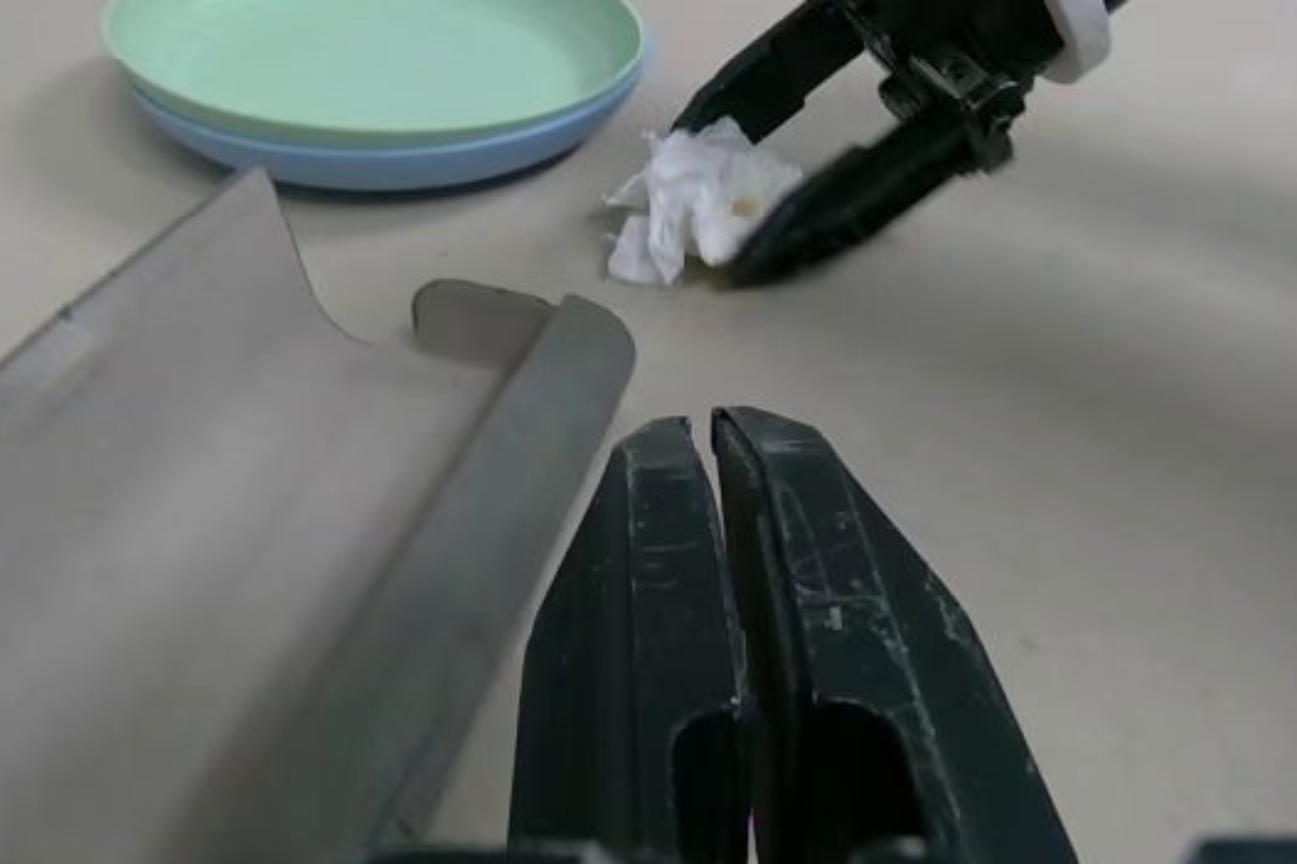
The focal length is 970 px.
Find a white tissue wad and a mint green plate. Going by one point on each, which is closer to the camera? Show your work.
White tissue wad: at (707, 188), depth ≈ 27.7 cm
Mint green plate: at (291, 38), depth ≈ 36.4 cm
Compare the depths: 27.7 < 36.4
Closer: white tissue wad
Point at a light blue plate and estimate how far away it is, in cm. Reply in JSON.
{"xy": [367, 168], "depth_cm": 28.7}
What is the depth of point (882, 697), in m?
0.060
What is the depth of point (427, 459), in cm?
21.6
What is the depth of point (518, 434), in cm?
19.0
